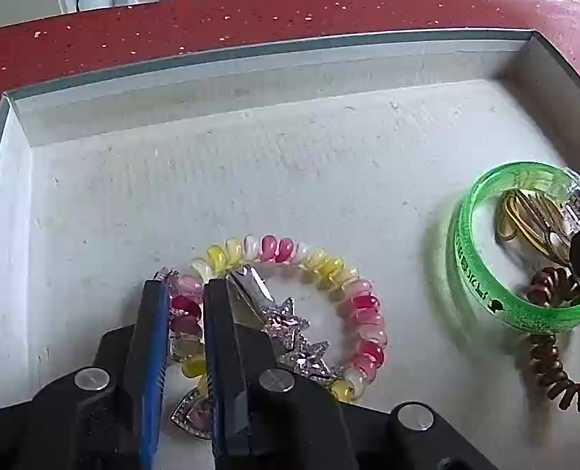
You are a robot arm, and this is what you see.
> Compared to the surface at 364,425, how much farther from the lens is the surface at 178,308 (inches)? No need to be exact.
2 inches
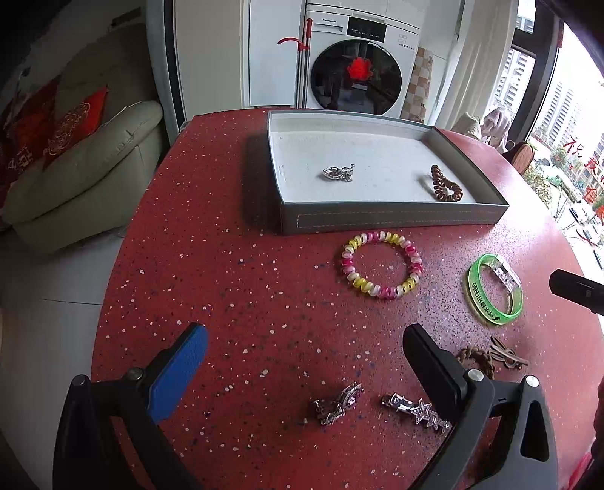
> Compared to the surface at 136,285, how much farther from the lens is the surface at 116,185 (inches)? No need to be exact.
18 inches
